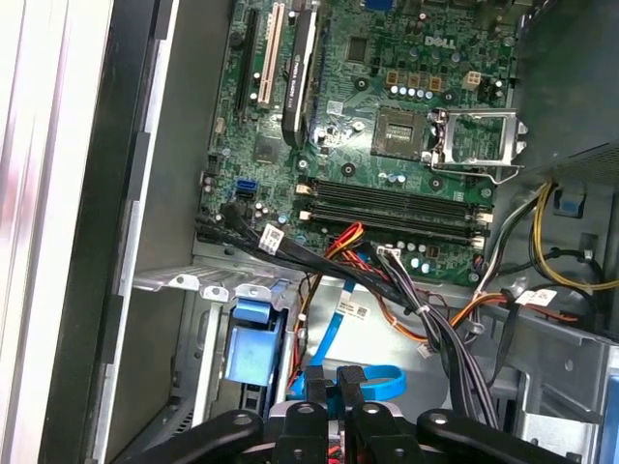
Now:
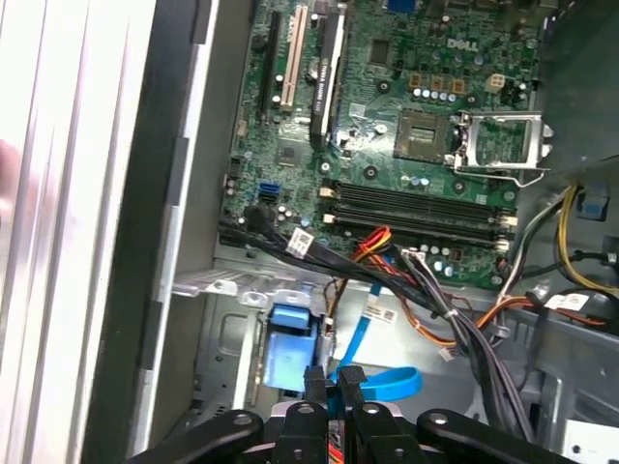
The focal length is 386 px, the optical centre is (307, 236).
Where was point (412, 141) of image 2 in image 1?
[389, 138]
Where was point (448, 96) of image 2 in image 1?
[425, 93]
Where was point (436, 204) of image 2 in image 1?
[413, 201]
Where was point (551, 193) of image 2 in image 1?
[528, 190]
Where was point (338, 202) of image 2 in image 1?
[316, 199]
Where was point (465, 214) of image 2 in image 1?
[442, 211]
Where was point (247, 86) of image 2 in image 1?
[225, 83]
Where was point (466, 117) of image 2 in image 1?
[443, 114]
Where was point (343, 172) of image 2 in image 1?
[321, 169]
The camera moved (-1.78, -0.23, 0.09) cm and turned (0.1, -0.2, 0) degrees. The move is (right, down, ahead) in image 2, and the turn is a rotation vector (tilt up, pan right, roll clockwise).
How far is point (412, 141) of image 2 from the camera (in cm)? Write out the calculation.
In image 1: (389, 138)
Lens distortion: small
Without the rotation = (389, 138) rotated by (-0.1, 0.2, 0) degrees = (390, 139)
Parallax in x = 390 - 412 = -22 px
Pixels from centre = 390 - 307 = 83 px
Depth = (focal length * move right - pixels from centre * move ahead) / parallax = (386 * (-1.78) - 83 * 0.09) / (-22) = (-687.08 - 7.47) / (-22) = -694.55 / (-22) = 31.6 cm
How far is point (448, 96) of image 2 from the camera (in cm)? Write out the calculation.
In image 1: (425, 93)
Lens distortion: small
Without the rotation = (425, 93) rotated by (-0.1, 0.2, 0) degrees = (426, 94)
Parallax in x = 426 - 448 = -22 px
Pixels from centre = 426 - 307 = 119 px
Depth = (focal length * move right - pixels from centre * move ahead) / parallax = (386 * (-1.78) - 119 * 0.09) / (-22) = (-687.08 - 10.71) / (-22) = -697.79 / (-22) = 31.7 cm
